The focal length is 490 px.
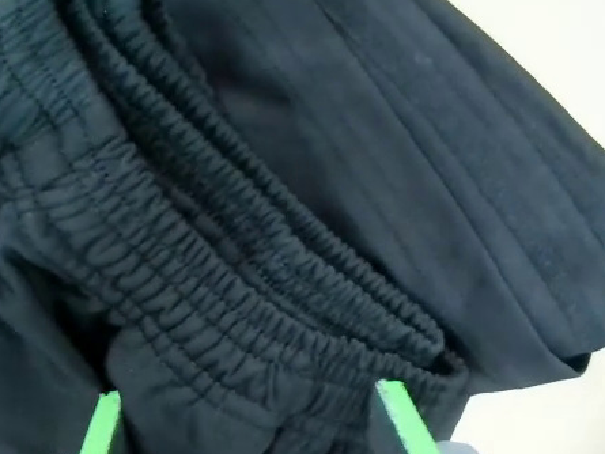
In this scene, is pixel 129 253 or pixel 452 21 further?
pixel 452 21

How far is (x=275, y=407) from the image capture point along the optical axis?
125mm

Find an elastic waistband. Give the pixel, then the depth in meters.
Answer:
[250, 294], 0.119 meters

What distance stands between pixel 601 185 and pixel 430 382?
0.084m

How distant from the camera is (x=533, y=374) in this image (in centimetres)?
14.3

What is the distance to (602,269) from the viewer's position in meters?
0.138

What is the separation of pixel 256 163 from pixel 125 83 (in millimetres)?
37

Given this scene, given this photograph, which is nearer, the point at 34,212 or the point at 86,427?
the point at 34,212

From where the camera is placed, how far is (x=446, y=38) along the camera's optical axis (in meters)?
0.128

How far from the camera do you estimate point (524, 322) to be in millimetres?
139

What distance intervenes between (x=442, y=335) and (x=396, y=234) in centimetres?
3.3

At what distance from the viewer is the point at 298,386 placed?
0.412ft

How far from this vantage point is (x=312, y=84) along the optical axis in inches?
5.09

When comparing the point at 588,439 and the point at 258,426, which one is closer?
the point at 258,426

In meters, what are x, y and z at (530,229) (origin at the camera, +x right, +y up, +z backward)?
(0.068, 0.001, -0.137)

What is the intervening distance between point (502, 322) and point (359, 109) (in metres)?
0.075

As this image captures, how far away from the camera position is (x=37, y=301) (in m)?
0.107

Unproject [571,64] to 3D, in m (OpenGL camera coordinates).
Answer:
(0.098, 0.061, -0.156)
